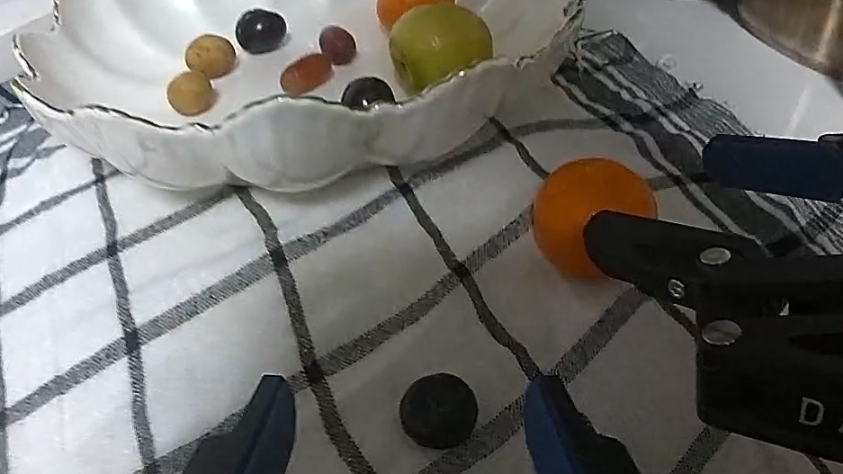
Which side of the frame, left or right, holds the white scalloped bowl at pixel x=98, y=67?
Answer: left
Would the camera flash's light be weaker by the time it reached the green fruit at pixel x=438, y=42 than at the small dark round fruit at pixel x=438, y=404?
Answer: yes
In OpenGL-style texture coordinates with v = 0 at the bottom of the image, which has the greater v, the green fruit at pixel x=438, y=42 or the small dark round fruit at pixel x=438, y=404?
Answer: the green fruit
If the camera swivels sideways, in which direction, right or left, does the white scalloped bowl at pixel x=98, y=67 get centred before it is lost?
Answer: left
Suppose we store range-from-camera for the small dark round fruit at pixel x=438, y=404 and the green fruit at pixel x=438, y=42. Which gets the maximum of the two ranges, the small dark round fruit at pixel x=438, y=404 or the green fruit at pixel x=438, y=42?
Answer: the green fruit
